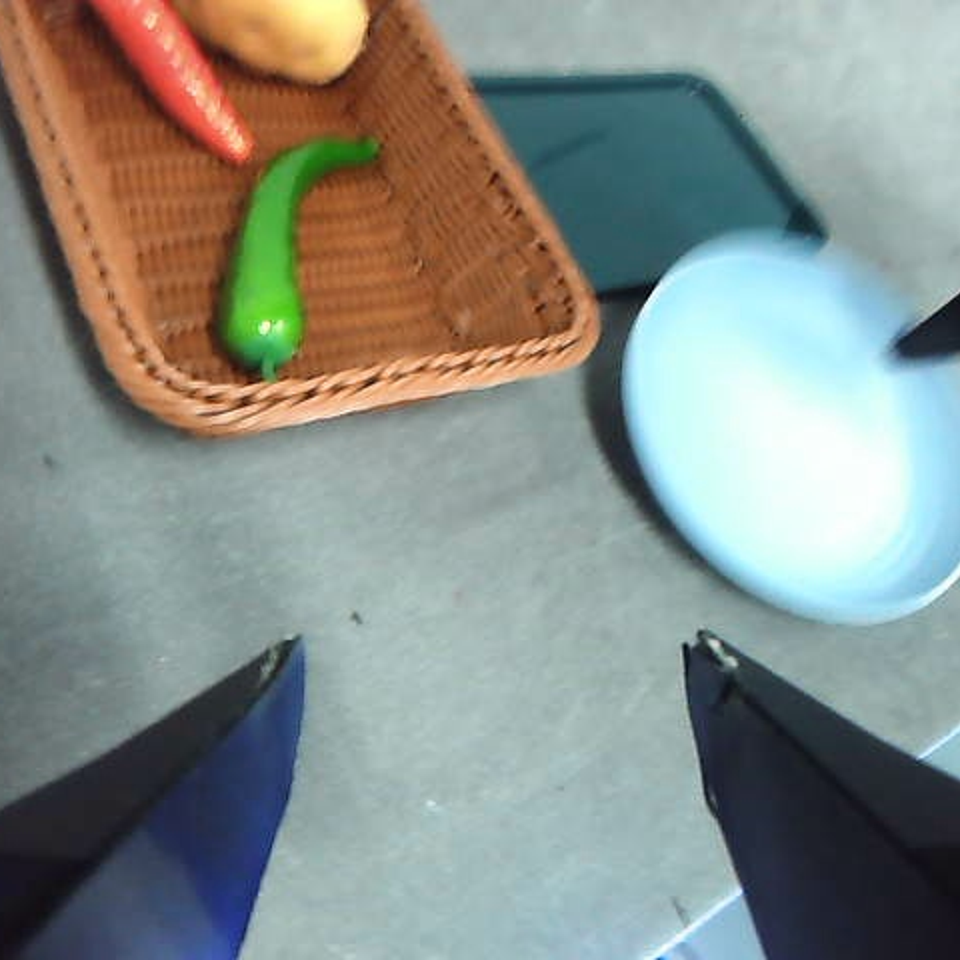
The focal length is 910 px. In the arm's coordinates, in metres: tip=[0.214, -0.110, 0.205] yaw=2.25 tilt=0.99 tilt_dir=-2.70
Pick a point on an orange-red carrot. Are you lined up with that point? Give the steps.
Orange-red carrot: pixel (173, 77)
Where the gripper would land if lowered vertically: (284, 898)
Error right in the image ≈ -0.094 m
Error up in the image ≈ 0.305 m
Image right, in the arm's axes = (cos(yaw), sin(yaw)) = (cos(2.25), sin(2.25)) = (-0.628, 0.778)
Image up, in the arm's axes = (-sin(yaw), cos(yaw)) = (-0.778, -0.628)
Move = error right × image right + error up × image up = -0.094 × (-0.628, 0.778) + 0.305 × (-0.778, -0.628) = (-0.178, -0.265) m
Target = tip + move = (0.214, -0.110) + (-0.178, -0.265) = (0.036, -0.375) m
Length of the move = √((-0.178)² + (-0.265)²) = 0.319 m
Lined up (within 0.02 m)? 0.319 ≥ 0.02, so no
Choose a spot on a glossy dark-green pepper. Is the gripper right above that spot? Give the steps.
Glossy dark-green pepper: pixel (269, 279)
Where the gripper would land if lowered vertically: (284, 898)
Error right in the image ≈ -0.041 m
Error up in the image ≈ 0.205 m
Image right, in the arm's axes = (cos(yaw), sin(yaw)) = (cos(2.25), sin(2.25)) = (-0.628, 0.778)
Image up, in the arm's axes = (-sin(yaw), cos(yaw)) = (-0.778, -0.628)
Move = error right × image right + error up × image up = -0.041 × (-0.628, 0.778) + 0.205 × (-0.778, -0.628) = (-0.134, -0.161) m
Target = tip + move = (0.214, -0.110) + (-0.134, -0.161) = (0.080, -0.271) m
Length of the move = √((-0.134)² + (-0.161)²) = 0.209 m
Lined up (within 0.02 m)? 0.209 ≥ 0.02, so no
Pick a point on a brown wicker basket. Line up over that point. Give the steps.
Brown wicker basket: pixel (505, 363)
Where the gripper would land if lowered vertically: (284, 898)
Error right in the image ≈ 0.049 m
Error up in the image ≈ 0.179 m
Image right, in the arm's axes = (cos(yaw), sin(yaw)) = (cos(2.25), sin(2.25)) = (-0.628, 0.778)
Image up, in the arm's axes = (-sin(yaw), cos(yaw)) = (-0.778, -0.628)
Move = error right × image right + error up × image up = 0.049 × (-0.628, 0.778) + 0.179 × (-0.778, -0.628) = (-0.170, -0.074) m
Target = tip + move = (0.214, -0.110) + (-0.170, -0.074) = (0.044, -0.184) m
Length of the move = √((-0.170)² + (-0.074)²) = 0.185 m
Lined up before the move (within 0.02 m)? 0.185 ≥ 0.02, so no
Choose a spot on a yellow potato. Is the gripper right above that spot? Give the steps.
Yellow potato: pixel (275, 31)
Where the gripper would land if lowered vertically: (284, 898)
Error right in the image ≈ -0.059 m
Error up in the image ≈ 0.349 m
Image right, in the arm's axes = (cos(yaw), sin(yaw)) = (cos(2.25), sin(2.25)) = (-0.628, 0.778)
Image up, in the arm's axes = (-sin(yaw), cos(yaw)) = (-0.778, -0.628)
Move = error right × image right + error up × image up = -0.059 × (-0.628, 0.778) + 0.349 × (-0.778, -0.628) = (-0.234, -0.265) m
Target = tip + move = (0.214, -0.110) + (-0.234, -0.265) = (-0.020, -0.375) m
Length of the move = √((-0.234)² + (-0.265)²) = 0.354 m
Lined up (within 0.02 m)? 0.354 ≥ 0.02, so no
